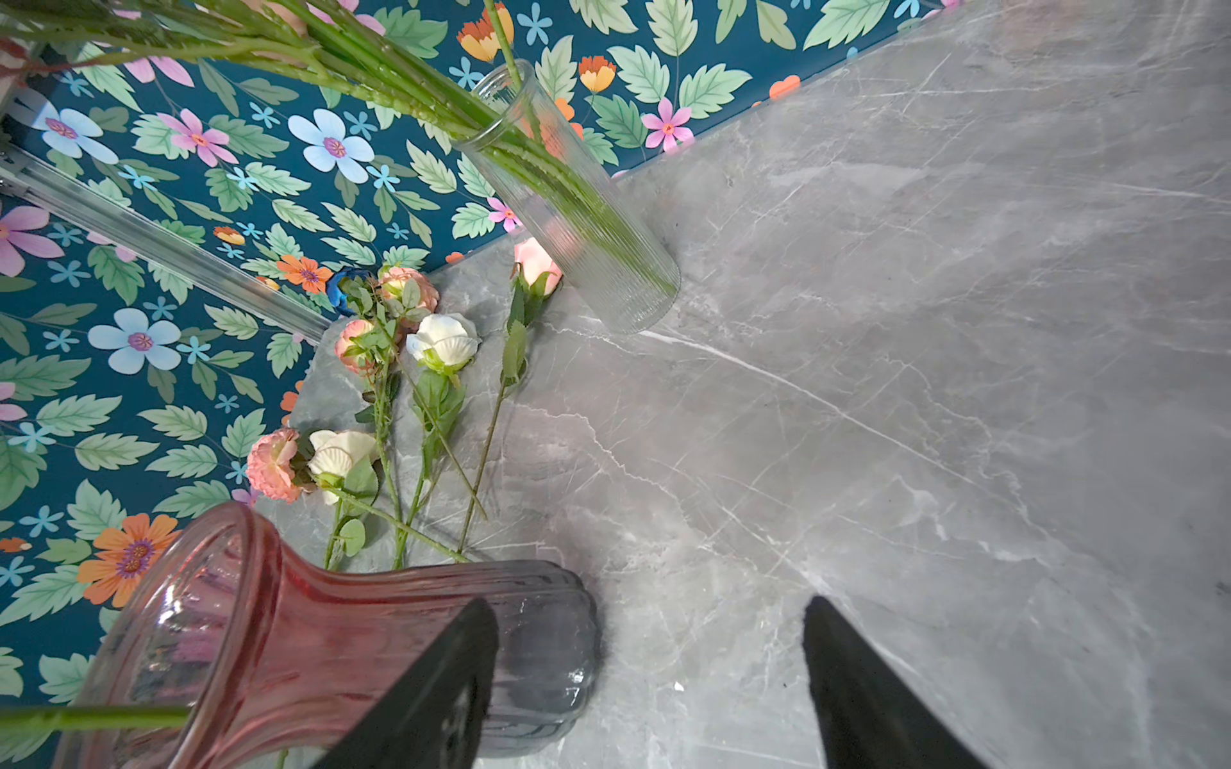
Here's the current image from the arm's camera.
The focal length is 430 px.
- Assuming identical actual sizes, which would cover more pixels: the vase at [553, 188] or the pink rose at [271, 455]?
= the vase
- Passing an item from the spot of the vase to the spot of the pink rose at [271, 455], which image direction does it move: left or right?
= left
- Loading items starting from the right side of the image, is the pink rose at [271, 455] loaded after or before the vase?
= after
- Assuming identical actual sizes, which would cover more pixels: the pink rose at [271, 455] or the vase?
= the vase
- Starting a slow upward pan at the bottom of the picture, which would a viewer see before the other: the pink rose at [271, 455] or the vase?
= the pink rose
